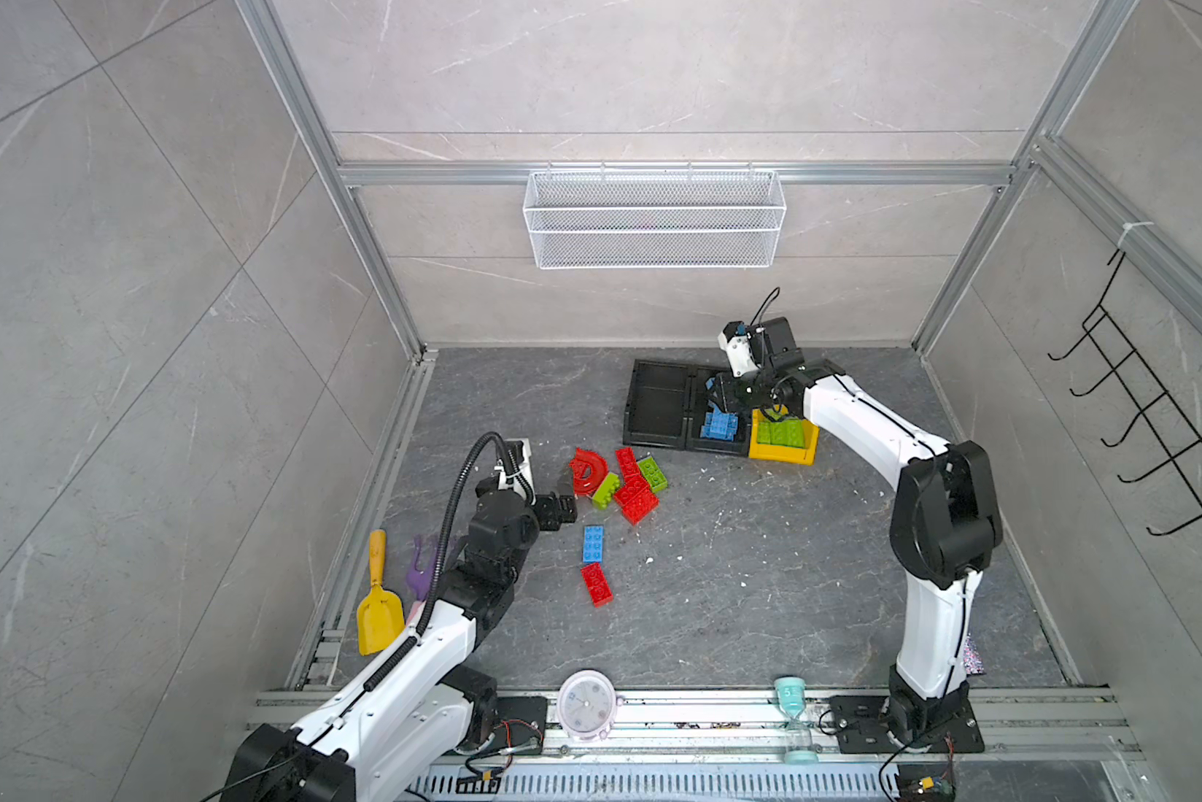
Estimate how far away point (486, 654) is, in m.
0.817
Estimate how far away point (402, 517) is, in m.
0.968
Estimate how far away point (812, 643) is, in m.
0.828
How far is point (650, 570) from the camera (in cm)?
89.7
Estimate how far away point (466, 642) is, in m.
0.569
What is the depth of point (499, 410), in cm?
111.9
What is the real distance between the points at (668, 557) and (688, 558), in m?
0.035
